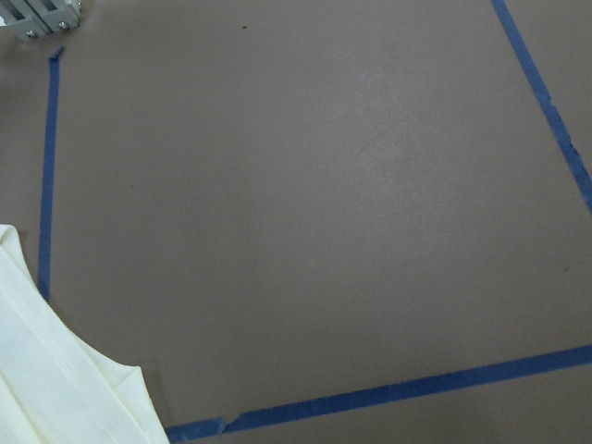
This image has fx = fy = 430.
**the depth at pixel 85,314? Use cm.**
31.0 cm

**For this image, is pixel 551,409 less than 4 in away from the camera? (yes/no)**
no

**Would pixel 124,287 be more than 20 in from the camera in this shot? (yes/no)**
no

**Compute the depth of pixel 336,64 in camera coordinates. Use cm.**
36.0 cm

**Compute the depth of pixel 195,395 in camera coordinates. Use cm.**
27.7 cm

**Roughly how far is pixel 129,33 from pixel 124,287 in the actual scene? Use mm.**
249 mm

